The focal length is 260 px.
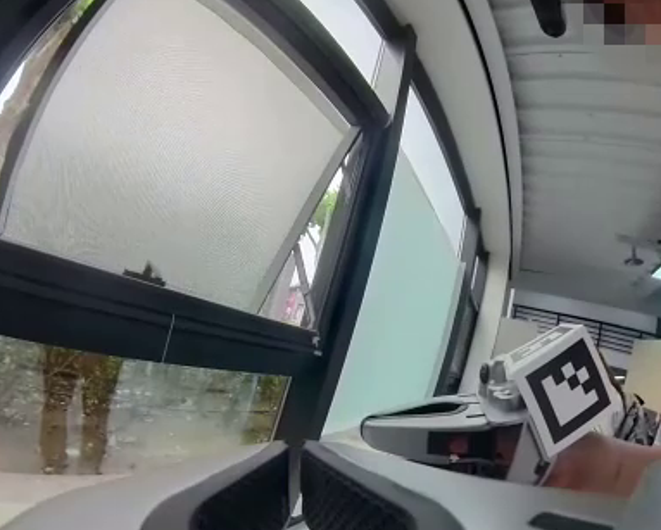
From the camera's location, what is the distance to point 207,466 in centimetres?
6.3

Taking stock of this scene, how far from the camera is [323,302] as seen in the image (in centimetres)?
72.5

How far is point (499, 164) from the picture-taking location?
70.30 inches

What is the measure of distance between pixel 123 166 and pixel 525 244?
155.97 inches

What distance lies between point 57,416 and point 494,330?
11.387ft

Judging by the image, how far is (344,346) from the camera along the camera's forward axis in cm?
71.8

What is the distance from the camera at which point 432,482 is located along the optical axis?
0.06 m

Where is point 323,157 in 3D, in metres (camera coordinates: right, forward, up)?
(-0.018, 0.908, 0.374)

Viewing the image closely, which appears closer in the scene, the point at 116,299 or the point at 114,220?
the point at 116,299

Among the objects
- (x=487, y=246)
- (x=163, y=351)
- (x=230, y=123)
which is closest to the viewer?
(x=163, y=351)

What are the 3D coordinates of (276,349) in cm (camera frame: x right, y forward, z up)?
(-12.3, 57.4, -19.6)

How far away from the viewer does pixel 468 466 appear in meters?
0.15

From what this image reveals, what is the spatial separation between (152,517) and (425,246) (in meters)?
1.61

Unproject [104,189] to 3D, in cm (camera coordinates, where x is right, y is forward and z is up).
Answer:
(-52.1, 48.8, 20.8)

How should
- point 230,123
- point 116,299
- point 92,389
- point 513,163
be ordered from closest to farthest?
point 116,299 < point 92,389 < point 230,123 < point 513,163

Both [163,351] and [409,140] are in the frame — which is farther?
[409,140]

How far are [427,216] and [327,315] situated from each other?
105.7 cm

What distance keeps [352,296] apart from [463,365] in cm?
264.6

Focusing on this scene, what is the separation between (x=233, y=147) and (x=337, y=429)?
110.8 centimetres

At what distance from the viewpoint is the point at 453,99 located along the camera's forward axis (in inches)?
56.45

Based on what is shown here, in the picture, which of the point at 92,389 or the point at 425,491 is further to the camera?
the point at 92,389

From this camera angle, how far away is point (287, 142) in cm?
79.6

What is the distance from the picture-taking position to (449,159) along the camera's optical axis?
5.960 feet
